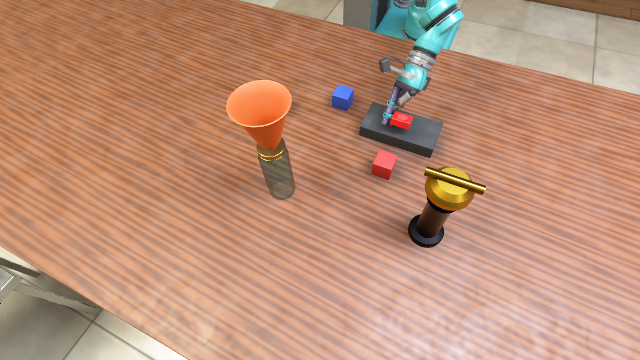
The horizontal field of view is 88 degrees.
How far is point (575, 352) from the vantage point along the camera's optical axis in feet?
1.820

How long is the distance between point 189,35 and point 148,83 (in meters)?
0.237

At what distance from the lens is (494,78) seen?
0.913 meters

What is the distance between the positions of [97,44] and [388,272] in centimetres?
114.6

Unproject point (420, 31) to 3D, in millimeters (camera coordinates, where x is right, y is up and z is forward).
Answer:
(359, 531, 1179)

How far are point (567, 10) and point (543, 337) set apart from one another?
2.777 meters

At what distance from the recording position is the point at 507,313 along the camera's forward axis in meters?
0.591

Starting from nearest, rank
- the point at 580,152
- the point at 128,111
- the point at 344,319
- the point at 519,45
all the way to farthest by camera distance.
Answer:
the point at 344,319
the point at 580,152
the point at 128,111
the point at 519,45

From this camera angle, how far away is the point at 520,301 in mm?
601

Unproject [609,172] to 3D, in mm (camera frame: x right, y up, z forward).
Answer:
(647, 17, 738)

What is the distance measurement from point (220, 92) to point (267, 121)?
16.05 inches

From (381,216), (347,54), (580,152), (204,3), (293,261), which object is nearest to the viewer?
(293,261)

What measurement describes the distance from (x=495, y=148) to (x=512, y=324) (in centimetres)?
39.6

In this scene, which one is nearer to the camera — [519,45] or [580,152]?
[580,152]

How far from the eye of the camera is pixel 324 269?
0.648 m

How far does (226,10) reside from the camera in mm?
1151

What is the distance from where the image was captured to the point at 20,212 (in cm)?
74.8

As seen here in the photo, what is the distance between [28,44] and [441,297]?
4.746ft

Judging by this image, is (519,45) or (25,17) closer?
(25,17)

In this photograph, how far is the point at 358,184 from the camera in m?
0.749

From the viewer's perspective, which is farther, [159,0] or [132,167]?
[159,0]

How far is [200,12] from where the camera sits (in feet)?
3.776

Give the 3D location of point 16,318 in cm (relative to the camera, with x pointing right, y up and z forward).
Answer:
(-129.7, -59.2, 141.0)
